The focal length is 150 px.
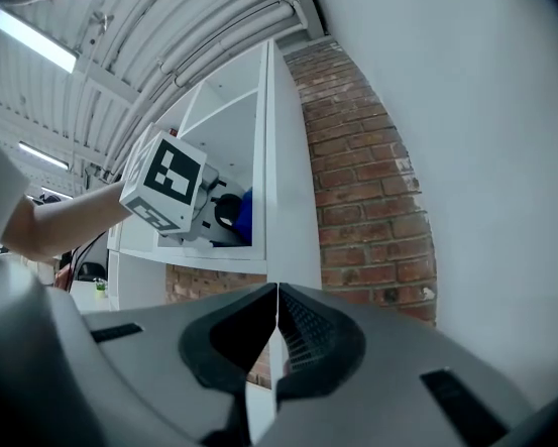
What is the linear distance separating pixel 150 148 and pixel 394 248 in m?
0.509

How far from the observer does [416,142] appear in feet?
0.941

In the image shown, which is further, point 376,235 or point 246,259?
point 376,235

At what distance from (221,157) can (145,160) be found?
0.381 meters

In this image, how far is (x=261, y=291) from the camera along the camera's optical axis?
10.1cm

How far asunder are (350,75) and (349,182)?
558 mm

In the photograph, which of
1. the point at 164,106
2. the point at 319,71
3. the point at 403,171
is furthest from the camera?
the point at 164,106

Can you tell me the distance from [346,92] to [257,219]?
2.233ft

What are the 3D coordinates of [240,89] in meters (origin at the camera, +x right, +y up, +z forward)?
(-0.152, 0.518, 0.458)

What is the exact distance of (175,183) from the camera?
0.130m

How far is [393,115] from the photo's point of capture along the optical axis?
1.184 ft

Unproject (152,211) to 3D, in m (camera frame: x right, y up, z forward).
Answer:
(-0.118, 0.009, 0.120)

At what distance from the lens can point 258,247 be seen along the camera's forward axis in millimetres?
174

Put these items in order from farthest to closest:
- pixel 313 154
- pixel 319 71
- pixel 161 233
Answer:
pixel 319 71 → pixel 313 154 → pixel 161 233

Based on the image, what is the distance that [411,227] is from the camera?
1.102ft

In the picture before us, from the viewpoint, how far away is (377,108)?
1.341 feet

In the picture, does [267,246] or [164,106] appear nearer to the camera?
[267,246]

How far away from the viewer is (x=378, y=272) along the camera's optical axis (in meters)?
0.358

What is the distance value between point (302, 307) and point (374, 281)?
380 mm

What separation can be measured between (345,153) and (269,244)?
43.4cm

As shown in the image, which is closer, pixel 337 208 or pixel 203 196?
pixel 203 196

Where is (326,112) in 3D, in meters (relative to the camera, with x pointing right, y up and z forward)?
(0.186, 0.432, 0.494)

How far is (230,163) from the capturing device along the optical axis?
18.93 inches
